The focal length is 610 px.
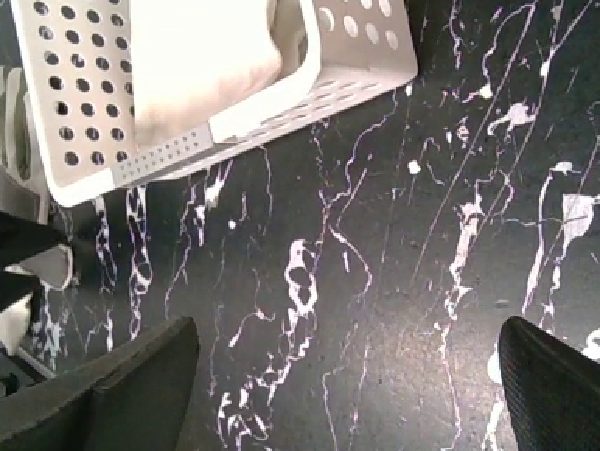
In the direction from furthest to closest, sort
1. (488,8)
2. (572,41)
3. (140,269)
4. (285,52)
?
1. (140,269)
2. (285,52)
3. (488,8)
4. (572,41)

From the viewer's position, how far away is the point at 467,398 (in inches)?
10.99

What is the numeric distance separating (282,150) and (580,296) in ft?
0.589

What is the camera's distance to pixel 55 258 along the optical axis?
1.777 feet

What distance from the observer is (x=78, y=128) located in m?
0.369

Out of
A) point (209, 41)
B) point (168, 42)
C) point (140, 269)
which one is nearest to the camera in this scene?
point (209, 41)

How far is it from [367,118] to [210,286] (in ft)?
0.538

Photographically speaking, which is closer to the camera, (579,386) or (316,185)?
(579,386)

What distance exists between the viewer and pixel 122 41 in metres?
0.402

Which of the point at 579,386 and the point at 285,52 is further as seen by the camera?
the point at 285,52

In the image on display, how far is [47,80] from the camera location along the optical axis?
36.3 cm

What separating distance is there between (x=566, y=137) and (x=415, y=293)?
0.335ft

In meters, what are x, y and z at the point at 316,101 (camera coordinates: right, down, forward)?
(0.008, -0.056, 0.278)

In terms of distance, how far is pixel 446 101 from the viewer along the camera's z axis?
27.3 centimetres

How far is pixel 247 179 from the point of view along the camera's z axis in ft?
1.210

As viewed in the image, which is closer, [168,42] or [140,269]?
[168,42]

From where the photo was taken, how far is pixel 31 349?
0.599 m

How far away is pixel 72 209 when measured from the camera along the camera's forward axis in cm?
51.7

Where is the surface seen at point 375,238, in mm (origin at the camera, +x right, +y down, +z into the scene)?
(39, 7, 308)

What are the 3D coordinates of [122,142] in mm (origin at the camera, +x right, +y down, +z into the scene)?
(-108, -50, 386)

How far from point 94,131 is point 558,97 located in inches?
10.52

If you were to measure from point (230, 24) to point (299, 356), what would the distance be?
0.611 feet

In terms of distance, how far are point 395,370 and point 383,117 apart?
5.02 inches
